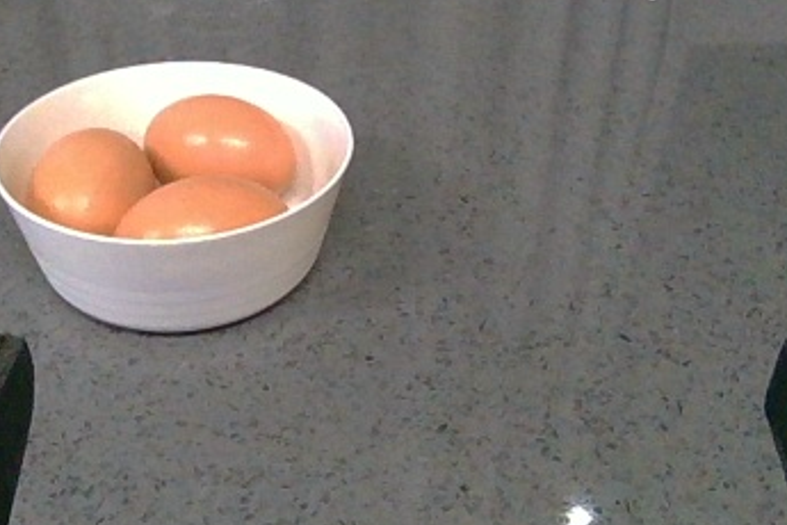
> how far do I still have to push forward to be even with the egg
Answer in inches. Roughly is fine.
Something like 8 in.
> To center the gripper on the egg, go left or right?
Left, no doubt.
